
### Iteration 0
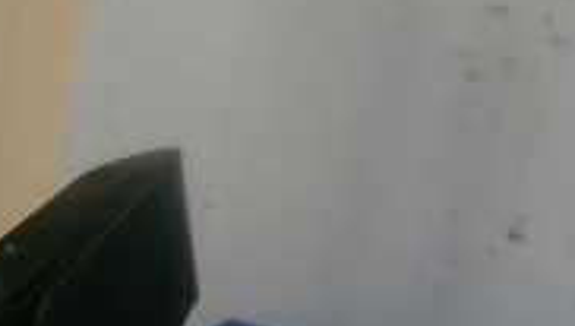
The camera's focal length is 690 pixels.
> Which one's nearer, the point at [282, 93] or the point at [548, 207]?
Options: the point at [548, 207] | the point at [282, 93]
the point at [548, 207]

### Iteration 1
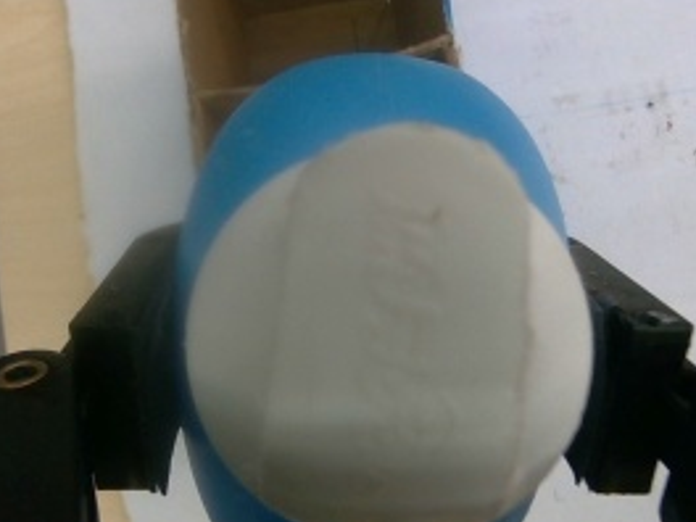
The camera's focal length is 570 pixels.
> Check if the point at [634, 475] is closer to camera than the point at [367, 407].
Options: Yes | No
No
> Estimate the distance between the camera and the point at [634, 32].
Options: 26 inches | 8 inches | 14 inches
14 inches
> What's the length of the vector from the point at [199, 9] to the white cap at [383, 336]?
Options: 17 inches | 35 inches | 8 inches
8 inches

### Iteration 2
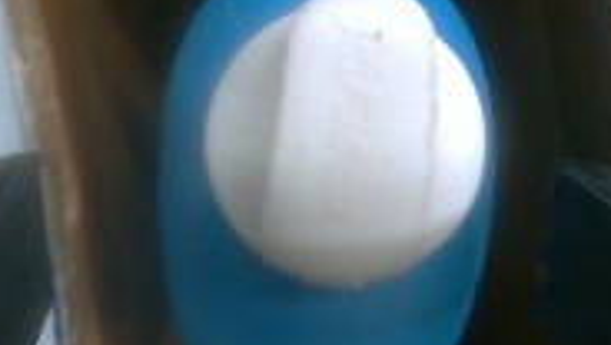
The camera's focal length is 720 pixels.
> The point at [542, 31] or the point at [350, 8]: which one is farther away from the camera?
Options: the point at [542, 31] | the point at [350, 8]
the point at [542, 31]
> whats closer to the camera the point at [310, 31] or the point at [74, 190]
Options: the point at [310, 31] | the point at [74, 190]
the point at [310, 31]
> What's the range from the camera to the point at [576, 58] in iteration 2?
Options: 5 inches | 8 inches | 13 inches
5 inches
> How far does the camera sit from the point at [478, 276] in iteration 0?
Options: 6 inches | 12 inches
12 inches
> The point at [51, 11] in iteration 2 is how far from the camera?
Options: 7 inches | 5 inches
5 inches
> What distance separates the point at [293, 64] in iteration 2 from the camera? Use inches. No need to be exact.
3 inches
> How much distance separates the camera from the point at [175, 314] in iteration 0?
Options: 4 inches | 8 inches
4 inches
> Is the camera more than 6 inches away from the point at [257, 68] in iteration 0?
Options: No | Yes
Yes
